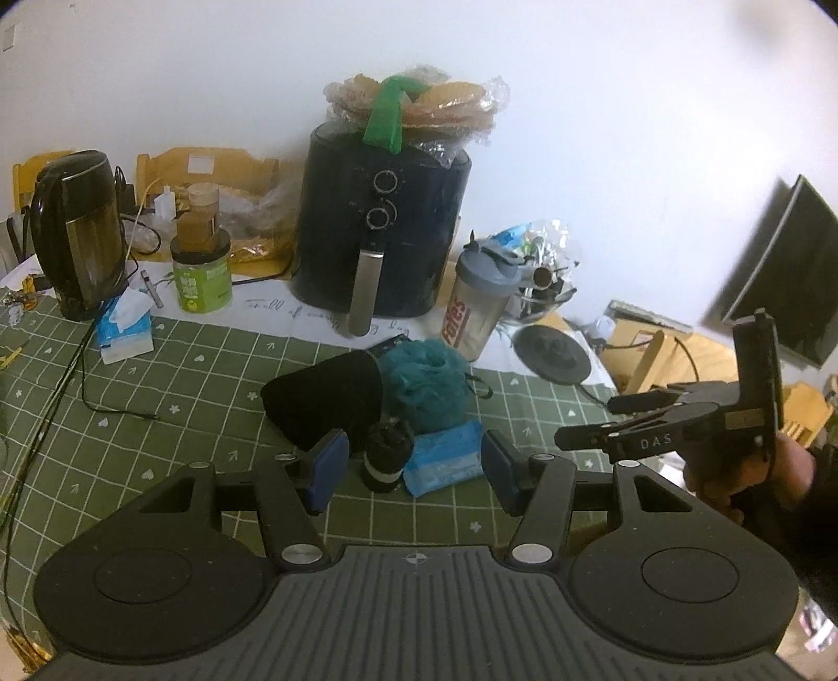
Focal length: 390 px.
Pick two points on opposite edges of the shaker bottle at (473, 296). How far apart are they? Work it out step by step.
Real span ≈ 7.3 cm
Endpoints: (454, 285), (501, 312)
Span in pixels = sqrt((501 - 454)^2 + (312 - 285)^2) = 54 px
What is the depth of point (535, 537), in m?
0.062
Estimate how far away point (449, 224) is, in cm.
54.5
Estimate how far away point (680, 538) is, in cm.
5.2
